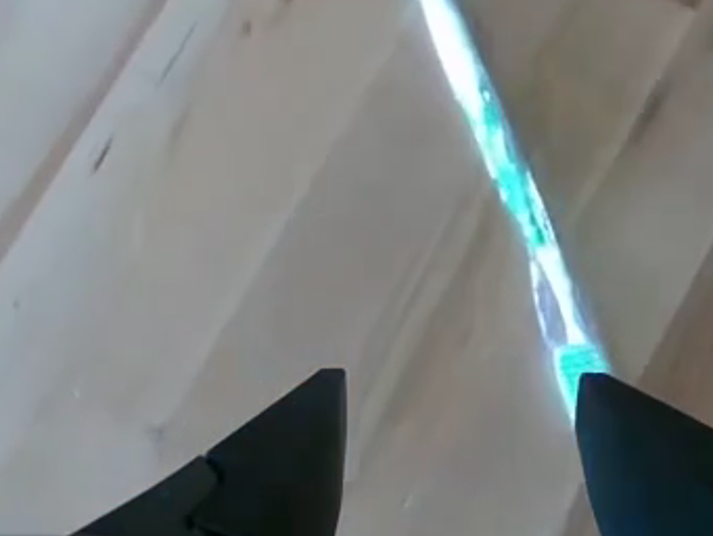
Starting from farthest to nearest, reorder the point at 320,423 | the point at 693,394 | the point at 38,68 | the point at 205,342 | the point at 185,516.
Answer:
the point at 38,68, the point at 205,342, the point at 693,394, the point at 320,423, the point at 185,516

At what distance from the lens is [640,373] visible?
223 mm

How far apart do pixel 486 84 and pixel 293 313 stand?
10.8 cm

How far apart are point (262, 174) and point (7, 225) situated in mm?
99

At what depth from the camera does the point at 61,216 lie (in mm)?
261

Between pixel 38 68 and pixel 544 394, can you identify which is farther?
pixel 38 68

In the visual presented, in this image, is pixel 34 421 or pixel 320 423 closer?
pixel 320 423

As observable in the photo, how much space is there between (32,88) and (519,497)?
238mm

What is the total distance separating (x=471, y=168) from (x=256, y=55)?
93 mm

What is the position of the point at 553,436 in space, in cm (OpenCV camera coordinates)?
(6.7, 5.7, 22.3)

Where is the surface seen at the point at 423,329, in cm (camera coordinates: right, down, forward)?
(2.4, 2.2, 23.6)

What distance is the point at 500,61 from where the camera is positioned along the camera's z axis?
0.818 feet

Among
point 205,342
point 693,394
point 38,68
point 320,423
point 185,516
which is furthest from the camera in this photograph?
point 38,68

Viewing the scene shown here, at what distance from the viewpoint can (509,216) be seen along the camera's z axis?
0.24 meters

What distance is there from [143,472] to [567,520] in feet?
0.48

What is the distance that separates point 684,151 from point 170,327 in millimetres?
194

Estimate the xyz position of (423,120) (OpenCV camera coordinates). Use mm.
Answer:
(25, -54, 249)

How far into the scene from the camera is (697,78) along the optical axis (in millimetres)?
238

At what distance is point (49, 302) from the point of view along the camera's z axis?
256mm

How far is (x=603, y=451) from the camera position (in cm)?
9.1

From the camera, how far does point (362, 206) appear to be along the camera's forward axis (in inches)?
9.71

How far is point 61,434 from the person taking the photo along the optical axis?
0.807 feet
